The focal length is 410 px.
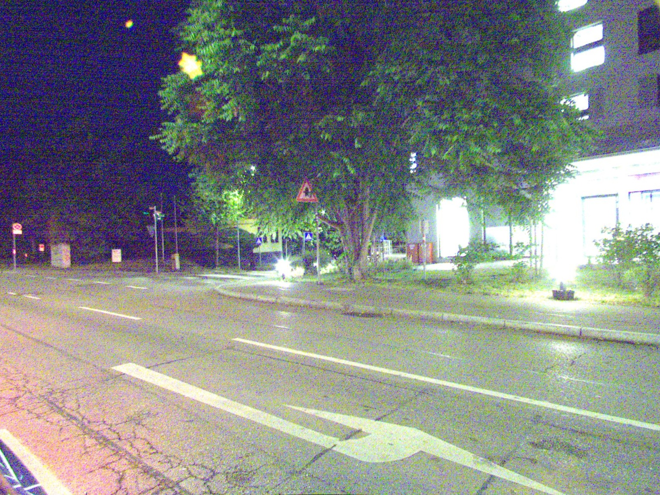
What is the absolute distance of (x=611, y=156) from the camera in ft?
51.1

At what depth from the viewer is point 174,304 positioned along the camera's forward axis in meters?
10.7

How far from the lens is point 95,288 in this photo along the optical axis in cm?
1525

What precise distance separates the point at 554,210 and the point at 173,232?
4263cm

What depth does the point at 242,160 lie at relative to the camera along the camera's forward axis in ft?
42.4

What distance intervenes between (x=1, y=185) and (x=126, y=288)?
104 ft

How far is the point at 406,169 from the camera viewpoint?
1057cm

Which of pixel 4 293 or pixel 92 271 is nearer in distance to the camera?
pixel 4 293

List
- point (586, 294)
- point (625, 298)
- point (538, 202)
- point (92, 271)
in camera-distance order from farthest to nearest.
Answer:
point (92, 271) > point (538, 202) > point (586, 294) > point (625, 298)

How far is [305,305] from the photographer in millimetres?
9792

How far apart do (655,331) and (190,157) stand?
1053 centimetres

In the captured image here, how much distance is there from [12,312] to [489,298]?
10.8 metres

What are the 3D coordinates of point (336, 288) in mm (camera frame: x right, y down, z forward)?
(193, 1130, 11740)

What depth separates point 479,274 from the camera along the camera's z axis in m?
14.8

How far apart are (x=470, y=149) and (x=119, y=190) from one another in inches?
1187

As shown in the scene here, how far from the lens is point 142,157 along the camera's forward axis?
32.2 m

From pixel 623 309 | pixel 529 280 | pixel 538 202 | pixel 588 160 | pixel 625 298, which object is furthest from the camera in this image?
pixel 588 160

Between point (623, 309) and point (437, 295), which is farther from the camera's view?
point (437, 295)

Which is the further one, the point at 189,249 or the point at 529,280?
the point at 189,249

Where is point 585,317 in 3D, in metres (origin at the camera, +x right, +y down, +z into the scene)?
(4.32, 1.14, 7.02)

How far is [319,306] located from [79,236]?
2767cm

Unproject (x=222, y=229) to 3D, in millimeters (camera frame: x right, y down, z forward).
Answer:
(-8572, -1420, 32870)

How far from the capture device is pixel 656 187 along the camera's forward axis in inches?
663
